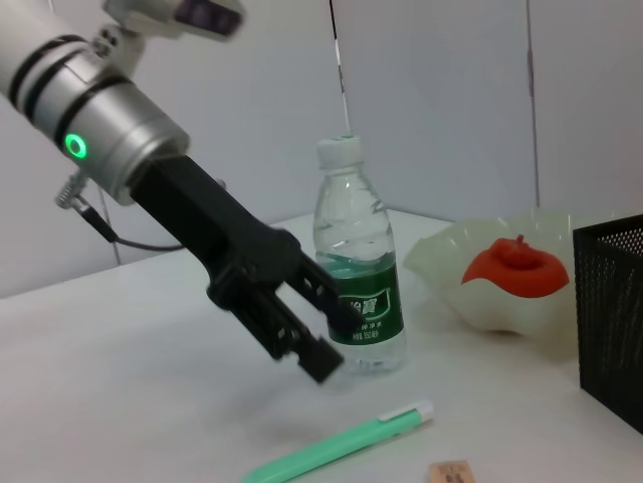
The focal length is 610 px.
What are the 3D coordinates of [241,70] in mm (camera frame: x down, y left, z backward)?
(-251, 127, -892)

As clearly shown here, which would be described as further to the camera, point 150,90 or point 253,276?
point 150,90

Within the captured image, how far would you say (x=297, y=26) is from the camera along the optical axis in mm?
914

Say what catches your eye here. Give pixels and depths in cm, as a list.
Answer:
- bottle (358, 272): 42.9 cm

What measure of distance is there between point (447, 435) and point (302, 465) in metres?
0.09

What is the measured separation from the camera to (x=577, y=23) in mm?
575

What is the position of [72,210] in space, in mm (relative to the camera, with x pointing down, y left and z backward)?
(-43, 347, -832)

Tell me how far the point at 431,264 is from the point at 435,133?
1.009ft

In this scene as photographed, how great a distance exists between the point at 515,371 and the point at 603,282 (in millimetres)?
108

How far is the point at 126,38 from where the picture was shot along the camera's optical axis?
357 millimetres

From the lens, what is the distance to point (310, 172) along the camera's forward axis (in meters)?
0.99

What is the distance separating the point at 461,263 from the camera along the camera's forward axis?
0.58 m

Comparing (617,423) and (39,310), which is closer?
(617,423)

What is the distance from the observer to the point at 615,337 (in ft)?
1.17

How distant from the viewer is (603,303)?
1.189 feet

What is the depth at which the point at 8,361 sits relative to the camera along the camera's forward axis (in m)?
0.59

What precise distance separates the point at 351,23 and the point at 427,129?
0.21 m

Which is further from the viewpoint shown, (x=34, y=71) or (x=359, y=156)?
(x=359, y=156)
